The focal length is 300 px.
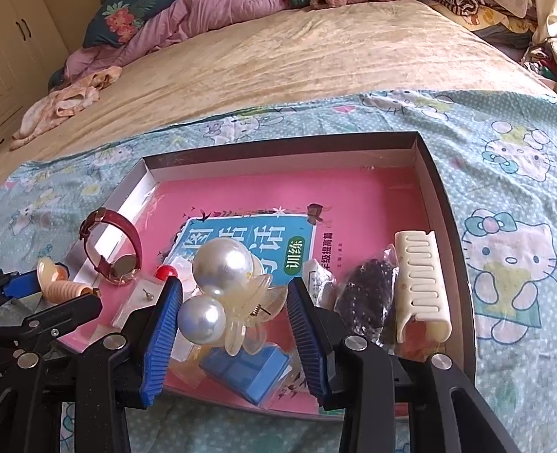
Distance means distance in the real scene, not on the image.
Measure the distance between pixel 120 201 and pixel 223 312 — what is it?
0.761 ft

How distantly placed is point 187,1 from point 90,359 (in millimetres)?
1537

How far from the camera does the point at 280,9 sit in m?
1.144

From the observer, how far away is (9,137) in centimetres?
150.6

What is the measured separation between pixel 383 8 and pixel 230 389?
123.6 centimetres

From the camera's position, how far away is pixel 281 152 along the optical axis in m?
0.282

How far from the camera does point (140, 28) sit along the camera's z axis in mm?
1086

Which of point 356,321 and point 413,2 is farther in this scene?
point 413,2

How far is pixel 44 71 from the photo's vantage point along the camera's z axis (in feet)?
5.675

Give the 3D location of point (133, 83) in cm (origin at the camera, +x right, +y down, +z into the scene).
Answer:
(-45.4, -46.1, 79.6)

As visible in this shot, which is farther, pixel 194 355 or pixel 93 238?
pixel 93 238

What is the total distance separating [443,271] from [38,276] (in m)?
0.287

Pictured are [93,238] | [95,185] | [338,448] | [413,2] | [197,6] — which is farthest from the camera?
[197,6]

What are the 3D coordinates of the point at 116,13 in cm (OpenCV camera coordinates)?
(-70.5, -98.2, 96.1)

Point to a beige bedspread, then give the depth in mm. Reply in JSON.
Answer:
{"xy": [285, 51], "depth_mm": 608}

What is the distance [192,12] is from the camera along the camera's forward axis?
1.100 m

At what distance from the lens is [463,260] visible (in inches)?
5.84

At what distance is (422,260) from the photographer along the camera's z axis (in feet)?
0.501

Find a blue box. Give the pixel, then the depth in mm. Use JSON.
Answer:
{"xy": [246, 368], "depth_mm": 137}
